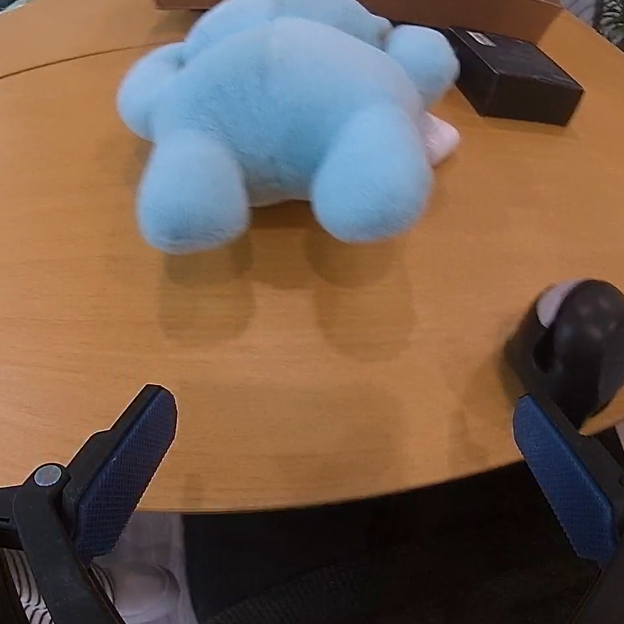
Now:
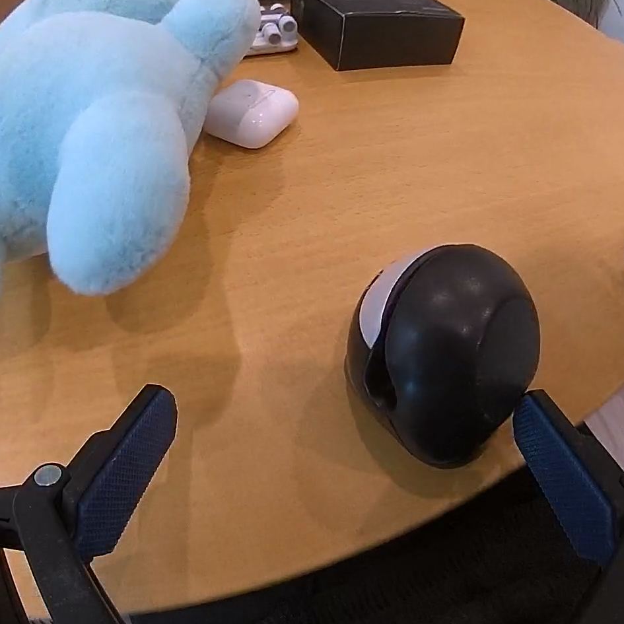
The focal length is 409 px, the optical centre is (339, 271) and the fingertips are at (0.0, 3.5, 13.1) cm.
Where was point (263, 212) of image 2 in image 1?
[433, 216]
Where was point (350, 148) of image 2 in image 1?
[493, 181]
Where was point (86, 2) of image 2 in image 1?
[320, 15]
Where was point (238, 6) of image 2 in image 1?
[450, 59]
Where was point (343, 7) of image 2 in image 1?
[495, 64]
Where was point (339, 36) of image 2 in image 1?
[487, 88]
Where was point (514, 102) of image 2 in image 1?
[612, 168]
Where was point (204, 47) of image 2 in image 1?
[424, 84]
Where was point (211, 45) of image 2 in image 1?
[429, 84]
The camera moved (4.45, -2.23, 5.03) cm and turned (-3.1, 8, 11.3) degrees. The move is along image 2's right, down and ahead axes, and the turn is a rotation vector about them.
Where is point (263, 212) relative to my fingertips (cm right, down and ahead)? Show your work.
Match in image 1: (433, 216)
Lens distortion: small
With the camera's turn undone = (433, 216) rotated by (3.1, -8, -11.3) degrees = (361, 183)
Parallax in x = 361 − 263 = 98 px
Pixels from centre = 361 − 339 = 22 px
Depth = (focal length × move right − pixels from centre × move ahead) / parallax = (409 × 4.45 − 22 × 5.03) / 98 = (1820.05 − 110.66) / 98 = 1709.39 / 98 = 17.4 cm
Right of the camera = (x − centre x) × depth / focal length = (263 − 339) × 17.4 / 409 = -3.2 cm
Down from the camera = (y − centre y) × depth / focal length = (212 − 271) × 17.4 / 409 = -2.5 cm
Offset = (right, down, depth) − fingertips = (-3.2, -2.5, 17.4) − (0.0, 3.5, 13.1) = (-3.2, -6.0, 4.3) cm
Between the fingers? no
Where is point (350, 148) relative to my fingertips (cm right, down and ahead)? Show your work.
Match in image 1: (493, 181)
Lens distortion: too large to triangulate
Depth ≈ 19.9 cm
Right of the camera ≈ 0.5 cm
Down from the camera ≈ -6.2 cm
Offset = (right, down, depth) − fingertips = (0.5, -6.2, 19.9) − (0.0, 3.5, 13.1) = (0.5, -9.7, 6.8) cm
Between the fingers? no
